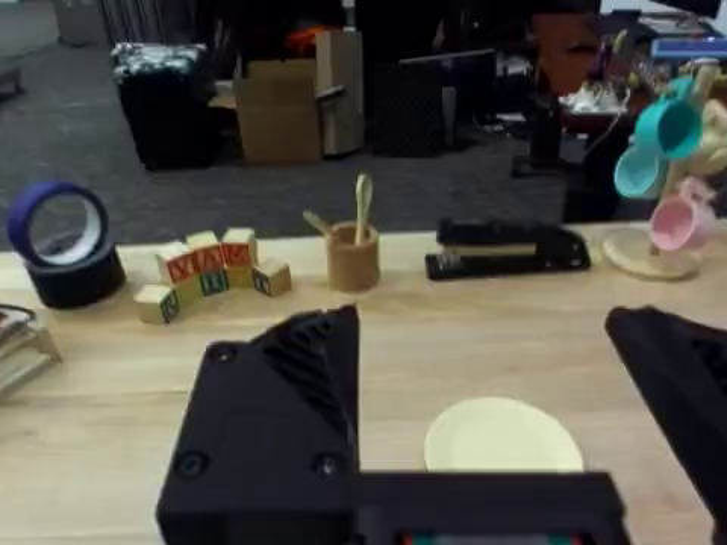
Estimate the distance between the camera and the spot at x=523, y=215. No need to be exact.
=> 2.6 meters
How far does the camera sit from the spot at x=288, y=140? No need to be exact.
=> 3.2 meters
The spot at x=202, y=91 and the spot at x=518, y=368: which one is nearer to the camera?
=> the spot at x=518, y=368
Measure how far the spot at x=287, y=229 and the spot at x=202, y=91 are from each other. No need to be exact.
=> 1.2 meters
